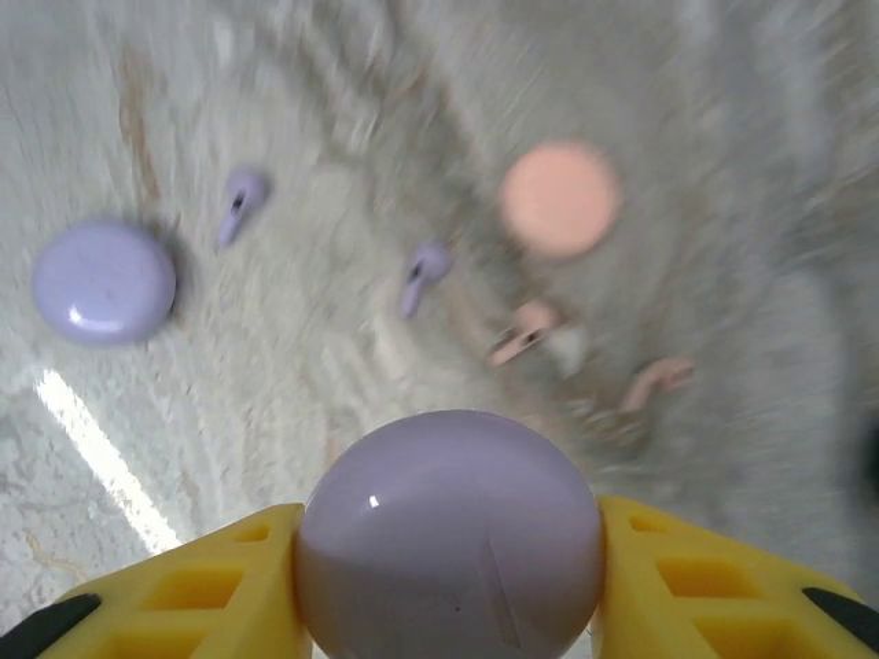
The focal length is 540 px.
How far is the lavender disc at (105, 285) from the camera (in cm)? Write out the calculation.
Physical size: about 4.8 cm
Endpoints: (105, 220), (105, 345)
Size in pixels = 345 - 220 = 125 px
Distance = focal length * physical size / size in pixels = 540 * 4.8 / 125 = 20.7 cm
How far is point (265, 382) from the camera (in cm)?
22.0
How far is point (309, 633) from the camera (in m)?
0.073
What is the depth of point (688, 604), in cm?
6.0
